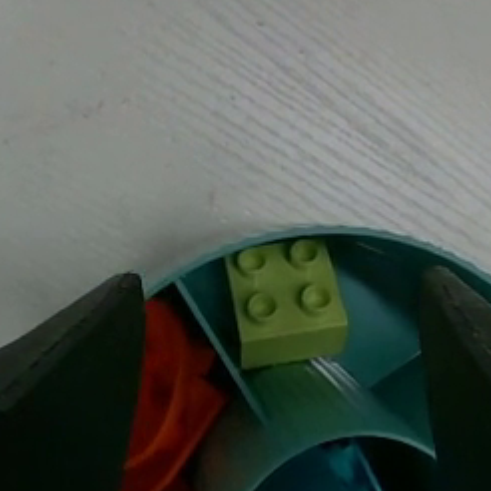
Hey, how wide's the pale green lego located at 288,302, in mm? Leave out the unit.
30
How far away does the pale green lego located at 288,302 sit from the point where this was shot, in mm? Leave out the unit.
232
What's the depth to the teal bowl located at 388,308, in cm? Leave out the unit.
26.4
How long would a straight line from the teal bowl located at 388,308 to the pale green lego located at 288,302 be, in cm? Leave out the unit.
4.6
